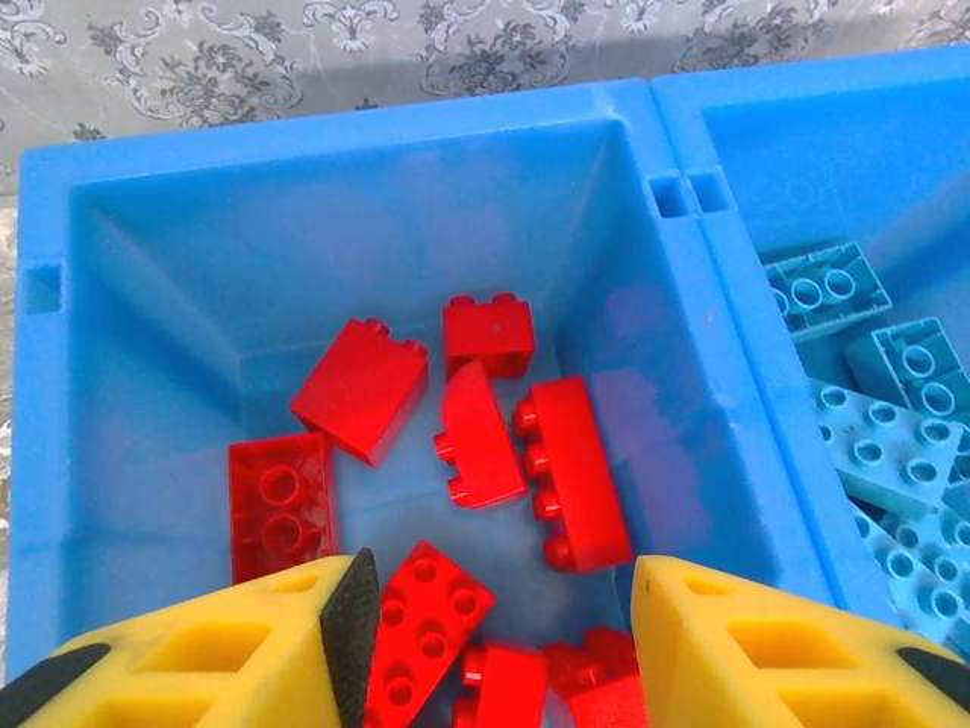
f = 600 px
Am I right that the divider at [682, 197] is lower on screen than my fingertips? no
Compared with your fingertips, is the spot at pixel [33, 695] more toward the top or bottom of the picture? bottom
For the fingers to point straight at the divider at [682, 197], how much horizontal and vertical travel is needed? 0.044m right and 0.046m up
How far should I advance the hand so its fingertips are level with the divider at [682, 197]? 0.079m
